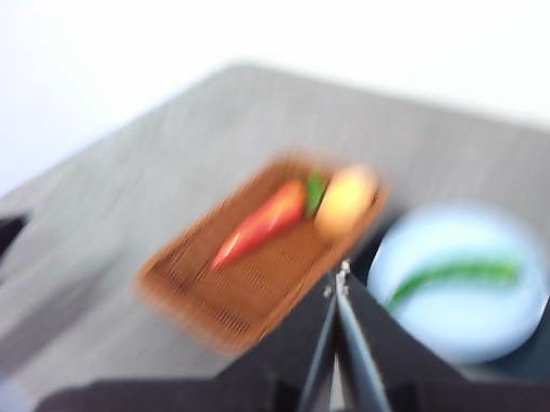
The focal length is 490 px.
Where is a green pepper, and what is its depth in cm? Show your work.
Location: (496, 273)
Edges: (396, 290), (519, 265)
Size in the image = √((519 - 396)² + (290 - 265)²) = 126 px
Physical size ≈ 14.1 cm
Distance from the camera = focal length × physical size / size in the image = 490 × 14.1 / 126 = 54.8 cm
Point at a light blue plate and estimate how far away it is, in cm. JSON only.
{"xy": [470, 322], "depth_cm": 53.8}
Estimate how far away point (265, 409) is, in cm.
5.4
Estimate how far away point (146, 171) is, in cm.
83.2
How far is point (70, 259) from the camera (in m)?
0.687
